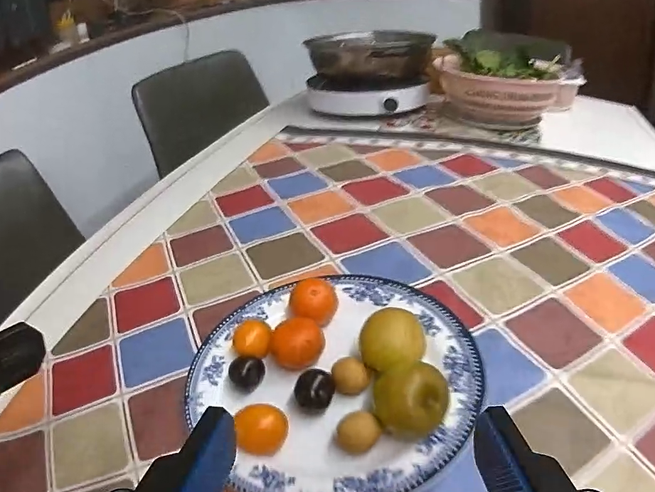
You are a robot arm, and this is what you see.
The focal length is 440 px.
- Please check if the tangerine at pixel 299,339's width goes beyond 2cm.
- yes
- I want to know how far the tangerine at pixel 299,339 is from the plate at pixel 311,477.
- approx. 10.0cm
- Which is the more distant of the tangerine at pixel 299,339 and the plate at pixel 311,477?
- the tangerine
